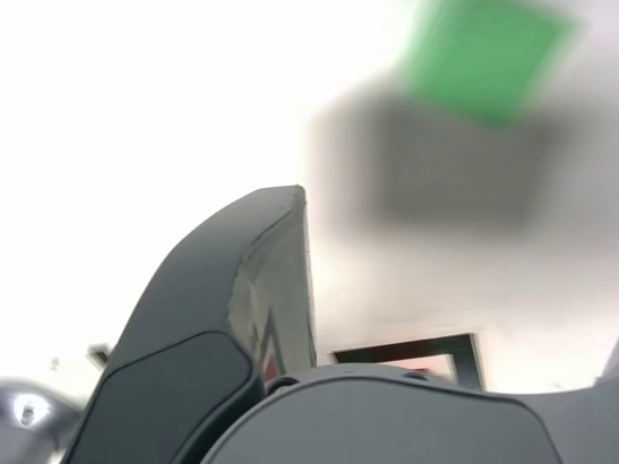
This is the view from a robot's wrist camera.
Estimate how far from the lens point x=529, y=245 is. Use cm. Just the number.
24.1
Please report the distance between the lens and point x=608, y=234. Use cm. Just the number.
23.2
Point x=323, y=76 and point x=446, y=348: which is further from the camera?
point x=446, y=348
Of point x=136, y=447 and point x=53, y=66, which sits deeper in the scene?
point x=53, y=66
